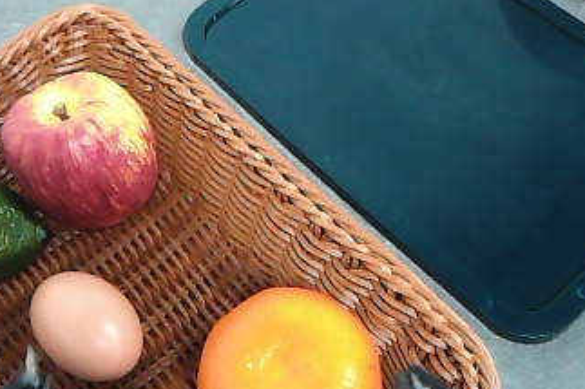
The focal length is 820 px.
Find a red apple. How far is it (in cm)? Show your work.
Position in the image: (80, 149)
Opposite edges: (46, 83), (119, 220)
Apparent size = √((119 - 46)² + (220 - 83)²) = 155 px
Real size ≈ 7.6 cm
Depth = focal length · real size / apparent size = 820 · 7.6 / 155 = 40.2 cm
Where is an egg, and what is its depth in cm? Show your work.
Position in the image: (87, 326)
Opposite edges: (43, 282), (130, 369)
Apparent size = √((130 - 43)² + (369 - 282)²) = 123 px
Real size ≈ 5.7 cm
Depth = focal length · real size / apparent size = 820 · 5.7 / 123 = 38.0 cm
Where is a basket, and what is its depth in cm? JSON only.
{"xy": [236, 225], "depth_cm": 40.9}
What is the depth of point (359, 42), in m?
0.471
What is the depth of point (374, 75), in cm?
46.0
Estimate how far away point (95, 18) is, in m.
0.429
